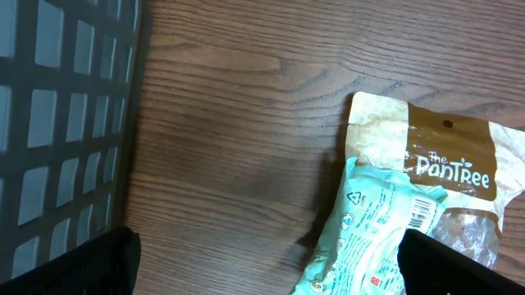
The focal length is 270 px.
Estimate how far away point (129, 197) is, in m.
0.247
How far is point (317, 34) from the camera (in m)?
0.221
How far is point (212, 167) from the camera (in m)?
0.239
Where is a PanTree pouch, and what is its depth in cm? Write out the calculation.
Pixel: (456, 152)
Edges: (345, 149), (509, 200)
Size in pixels = √((509 − 345)² + (200 − 149)²) = 172 px
True size ≈ 12.8 cm
Distance from the camera = focal length × true size / size in pixels = 270 × 12.8 / 172 = 20.1 cm
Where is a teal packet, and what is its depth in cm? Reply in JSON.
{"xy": [381, 207], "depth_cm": 18.0}
